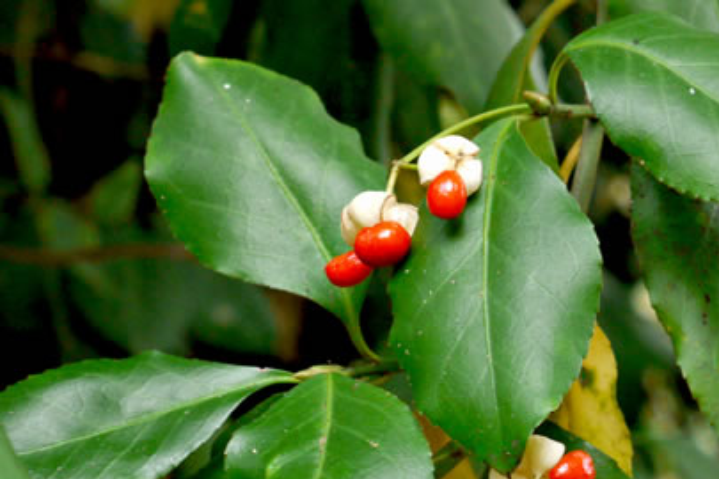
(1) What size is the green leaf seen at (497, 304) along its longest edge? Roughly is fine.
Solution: I'd guess 5 cm.
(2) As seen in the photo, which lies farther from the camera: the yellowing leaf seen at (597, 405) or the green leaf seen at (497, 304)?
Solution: The yellowing leaf lies farther out.
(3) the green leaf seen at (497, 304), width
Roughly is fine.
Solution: 3 cm
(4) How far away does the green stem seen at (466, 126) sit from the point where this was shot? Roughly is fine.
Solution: It's about 28 cm away.
